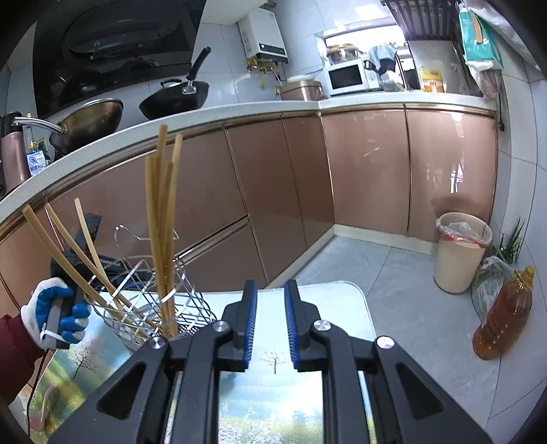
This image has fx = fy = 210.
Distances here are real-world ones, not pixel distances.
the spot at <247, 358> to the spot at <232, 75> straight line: 154.0 centimetres
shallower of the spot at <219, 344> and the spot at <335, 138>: The spot at <219, 344>
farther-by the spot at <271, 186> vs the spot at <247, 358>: 72.0 centimetres
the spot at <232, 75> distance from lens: 112.1 centimetres
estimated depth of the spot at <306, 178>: 93.9 centimetres
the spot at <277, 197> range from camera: 81.9 centimetres
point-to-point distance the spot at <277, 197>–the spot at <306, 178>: 21.3 centimetres
